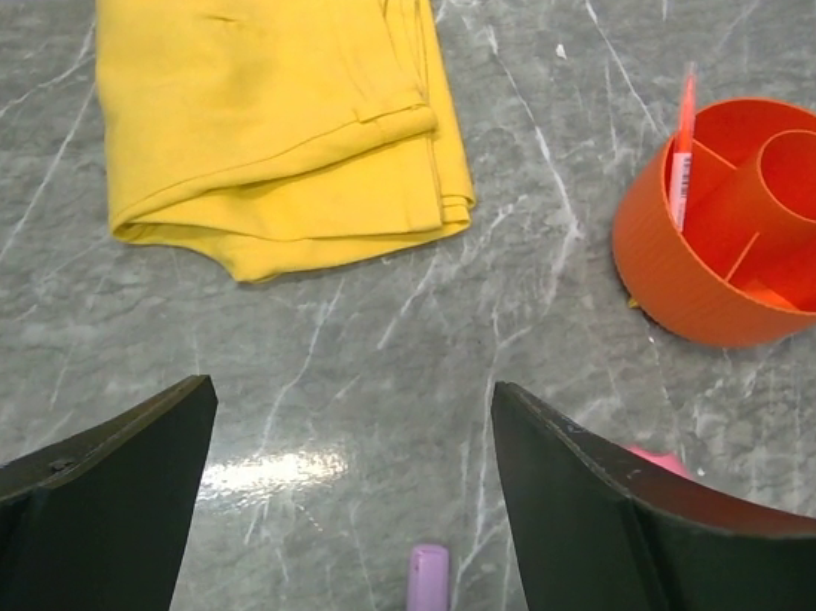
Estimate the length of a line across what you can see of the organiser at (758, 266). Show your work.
True size ≈ 15.8 cm
Edges: (732, 100), (732, 345)
Size in pixels = 345 − 100 = 245 px
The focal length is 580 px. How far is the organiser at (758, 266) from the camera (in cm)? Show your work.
Distance from the camera = focal length × true size / size in pixels = 580 × 15.8 / 245 = 37.4 cm
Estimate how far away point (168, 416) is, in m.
0.117
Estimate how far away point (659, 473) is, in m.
0.089
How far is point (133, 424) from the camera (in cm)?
10.7
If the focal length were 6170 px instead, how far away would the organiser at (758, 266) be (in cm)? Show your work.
Distance from the camera = focal length × true size / size in pixels = 6170 × 15.8 / 245 = 397.9 cm
